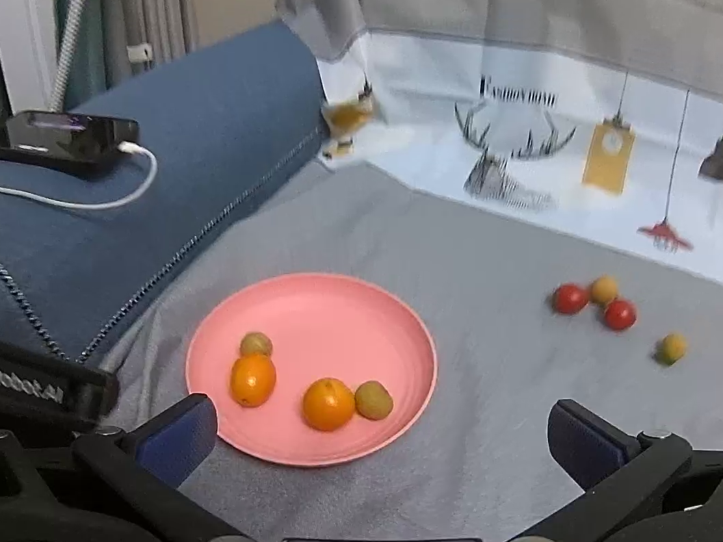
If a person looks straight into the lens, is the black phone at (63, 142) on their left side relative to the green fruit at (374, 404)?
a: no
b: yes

a

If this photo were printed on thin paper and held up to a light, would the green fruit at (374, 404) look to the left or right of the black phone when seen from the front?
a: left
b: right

b

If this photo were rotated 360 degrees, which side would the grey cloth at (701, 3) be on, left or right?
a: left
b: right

b

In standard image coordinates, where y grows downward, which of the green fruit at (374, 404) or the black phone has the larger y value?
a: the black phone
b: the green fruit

b

